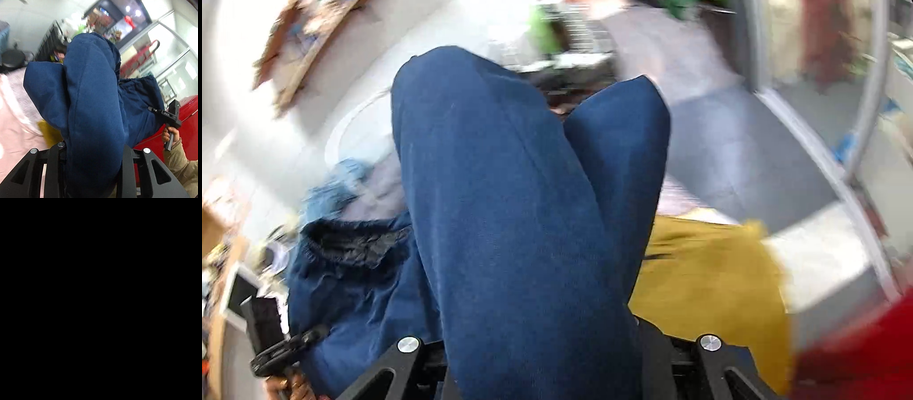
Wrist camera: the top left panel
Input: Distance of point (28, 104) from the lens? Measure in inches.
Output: Its depth is about 12 in.
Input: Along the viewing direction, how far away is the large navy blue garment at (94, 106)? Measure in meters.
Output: 0.07 m from the camera.
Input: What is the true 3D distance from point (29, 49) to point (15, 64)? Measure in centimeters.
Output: It's about 46 cm.
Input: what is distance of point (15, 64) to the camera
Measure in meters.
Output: Its depth is about 0.58 m.
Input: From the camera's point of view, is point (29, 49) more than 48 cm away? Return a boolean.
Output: True
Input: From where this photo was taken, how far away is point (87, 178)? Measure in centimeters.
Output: About 5 cm.
